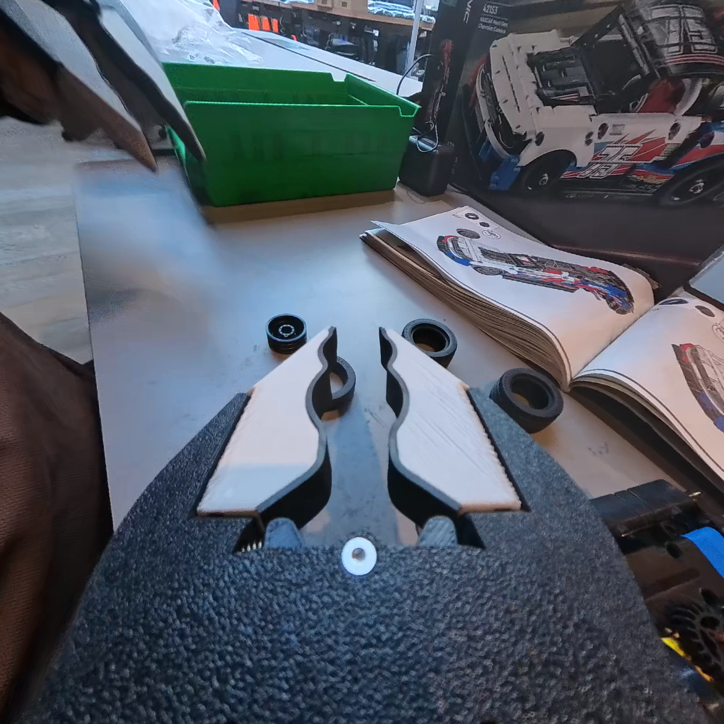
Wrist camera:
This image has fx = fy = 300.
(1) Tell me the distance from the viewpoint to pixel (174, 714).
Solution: Close to 0.037 metres.
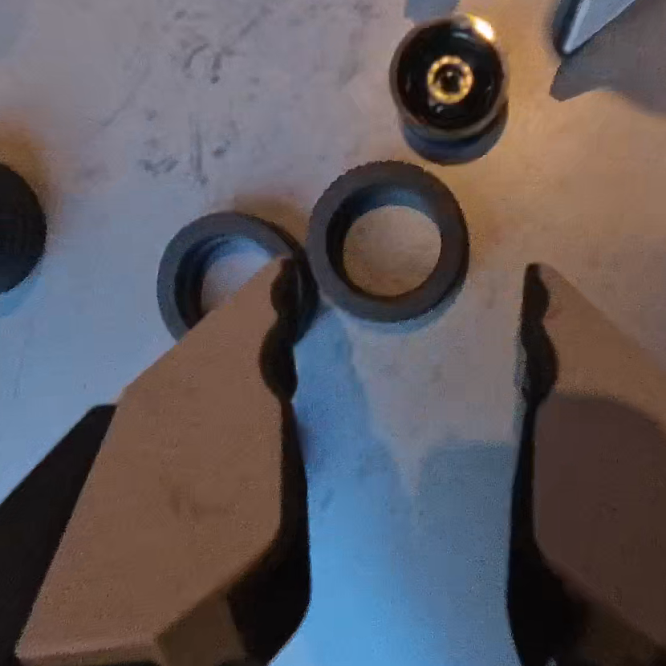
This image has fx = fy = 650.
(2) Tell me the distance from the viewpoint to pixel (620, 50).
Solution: Close to 0.163 metres.
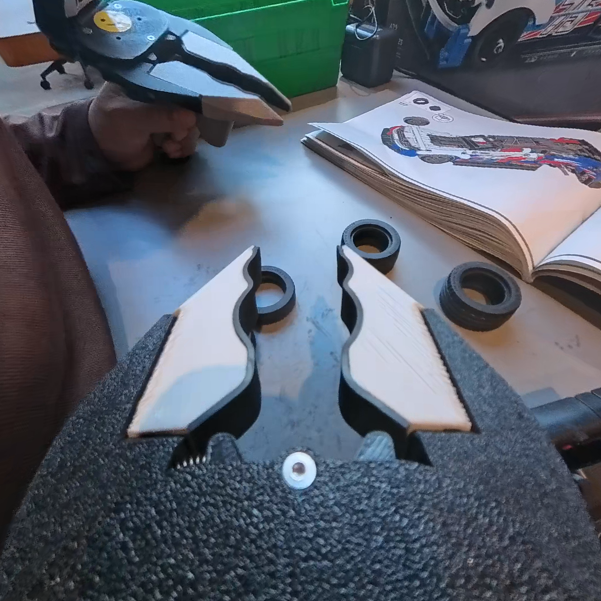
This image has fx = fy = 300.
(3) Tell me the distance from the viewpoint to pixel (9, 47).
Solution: Close to 0.372 metres.
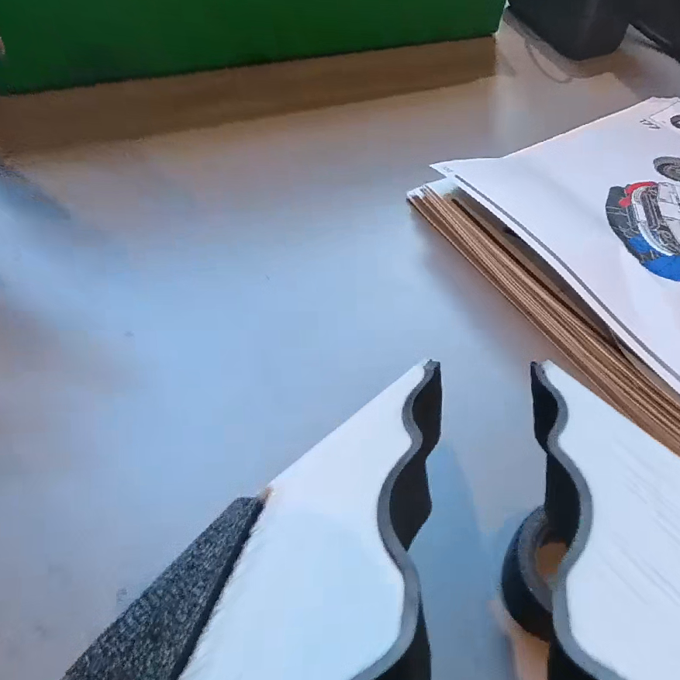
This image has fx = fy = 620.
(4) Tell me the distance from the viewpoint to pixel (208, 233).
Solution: Close to 0.290 metres.
